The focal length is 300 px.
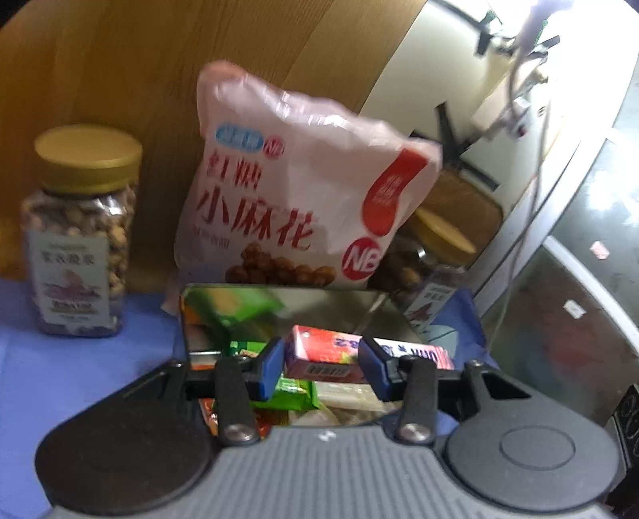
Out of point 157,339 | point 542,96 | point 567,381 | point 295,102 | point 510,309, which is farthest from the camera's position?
point 510,309

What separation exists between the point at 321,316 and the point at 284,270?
0.053 metres

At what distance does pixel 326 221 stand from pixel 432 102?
20.2cm

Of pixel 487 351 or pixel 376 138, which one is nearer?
pixel 376 138

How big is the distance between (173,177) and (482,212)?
43.1cm

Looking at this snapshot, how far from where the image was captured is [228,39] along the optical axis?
0.183m

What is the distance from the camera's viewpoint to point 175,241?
23.7cm

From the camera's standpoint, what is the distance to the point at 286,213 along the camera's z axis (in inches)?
8.74

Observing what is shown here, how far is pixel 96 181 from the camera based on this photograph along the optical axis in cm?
13.3

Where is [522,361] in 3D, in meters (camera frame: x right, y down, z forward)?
(0.374, 0.168, 0.468)

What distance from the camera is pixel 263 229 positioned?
225 mm

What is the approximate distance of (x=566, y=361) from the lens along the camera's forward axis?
0.392 meters

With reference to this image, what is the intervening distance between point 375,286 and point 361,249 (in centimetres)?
9.2

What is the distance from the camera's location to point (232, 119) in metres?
0.182

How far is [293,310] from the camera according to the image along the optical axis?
0.804 feet

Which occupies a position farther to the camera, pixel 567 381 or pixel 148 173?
pixel 567 381

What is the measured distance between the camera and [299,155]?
0.205 metres

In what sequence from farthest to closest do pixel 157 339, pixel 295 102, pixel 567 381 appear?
pixel 567 381 → pixel 157 339 → pixel 295 102

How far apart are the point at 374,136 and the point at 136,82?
0.213 meters

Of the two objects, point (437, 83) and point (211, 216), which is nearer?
point (211, 216)

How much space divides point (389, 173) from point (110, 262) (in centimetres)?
23.8

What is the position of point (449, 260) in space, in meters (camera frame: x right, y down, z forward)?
(0.133, -0.015, 0.310)

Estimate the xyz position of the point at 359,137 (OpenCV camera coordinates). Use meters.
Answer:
(0.025, -0.110, 0.221)
